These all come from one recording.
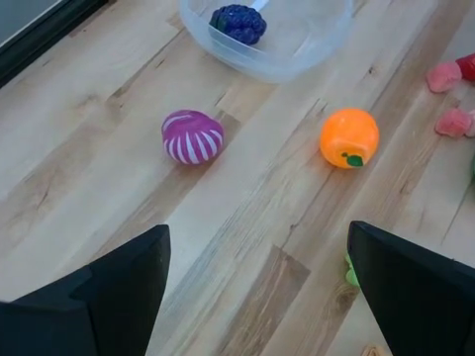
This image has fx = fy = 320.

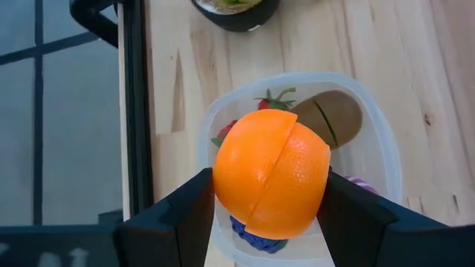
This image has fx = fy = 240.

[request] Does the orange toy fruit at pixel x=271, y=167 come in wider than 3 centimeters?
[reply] Yes
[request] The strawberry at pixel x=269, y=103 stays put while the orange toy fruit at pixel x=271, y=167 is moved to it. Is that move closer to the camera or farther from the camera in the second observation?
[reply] Farther
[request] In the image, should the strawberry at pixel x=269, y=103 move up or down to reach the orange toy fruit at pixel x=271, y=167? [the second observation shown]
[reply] Down
